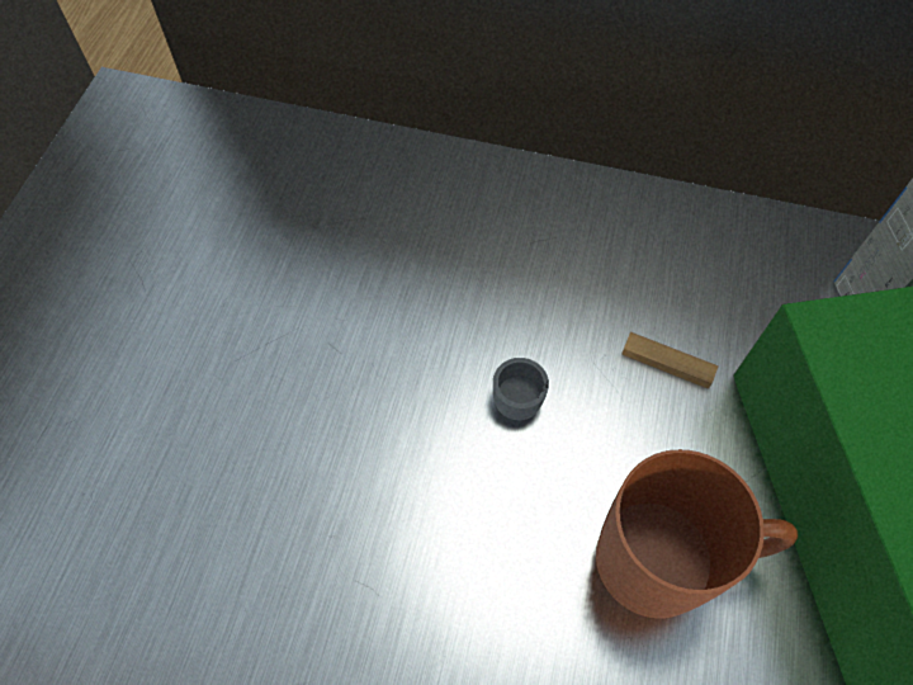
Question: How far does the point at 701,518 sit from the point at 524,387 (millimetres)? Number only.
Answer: 144

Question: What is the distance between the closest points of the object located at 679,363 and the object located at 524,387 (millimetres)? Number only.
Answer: 66

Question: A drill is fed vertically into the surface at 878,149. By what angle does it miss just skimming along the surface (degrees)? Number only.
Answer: 0

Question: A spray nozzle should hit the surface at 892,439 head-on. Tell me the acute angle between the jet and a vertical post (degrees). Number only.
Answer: 0

